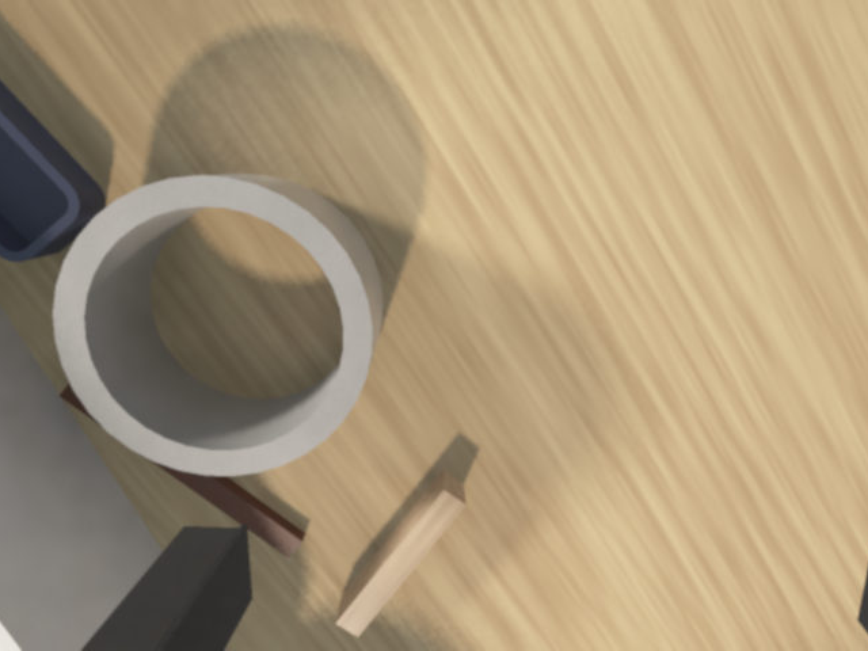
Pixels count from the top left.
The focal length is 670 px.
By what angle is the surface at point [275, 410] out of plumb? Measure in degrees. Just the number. 0
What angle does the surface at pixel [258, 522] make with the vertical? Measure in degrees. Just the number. 90
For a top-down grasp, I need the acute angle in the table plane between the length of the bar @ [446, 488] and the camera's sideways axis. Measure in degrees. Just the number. 53
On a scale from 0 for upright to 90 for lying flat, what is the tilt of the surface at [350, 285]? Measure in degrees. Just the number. 90
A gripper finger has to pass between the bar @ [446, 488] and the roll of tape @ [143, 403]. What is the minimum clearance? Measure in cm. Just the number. 5.1
